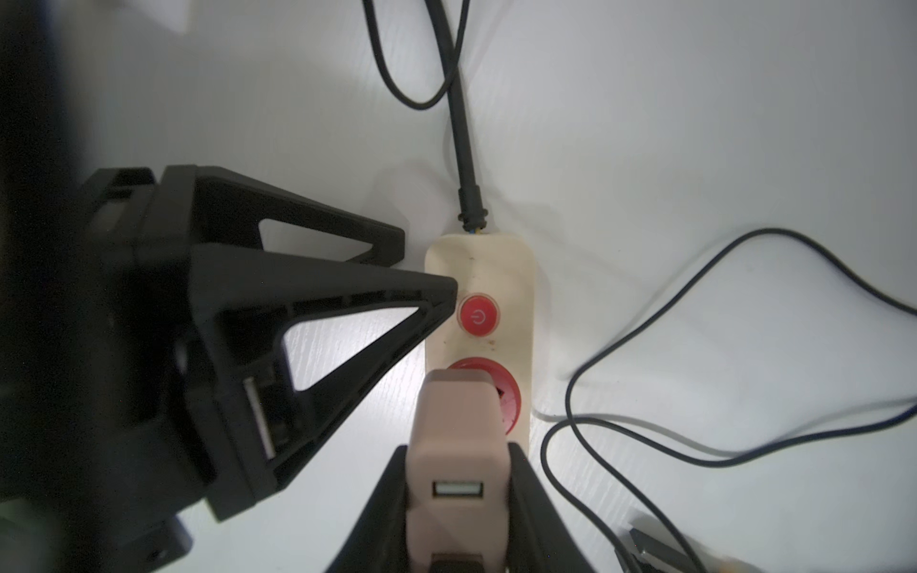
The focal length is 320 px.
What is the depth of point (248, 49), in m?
0.161
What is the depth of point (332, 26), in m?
0.155
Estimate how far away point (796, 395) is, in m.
0.157
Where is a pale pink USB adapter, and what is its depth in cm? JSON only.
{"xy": [456, 462], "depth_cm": 7.2}
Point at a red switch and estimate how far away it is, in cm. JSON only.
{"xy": [479, 315], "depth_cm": 13.7}
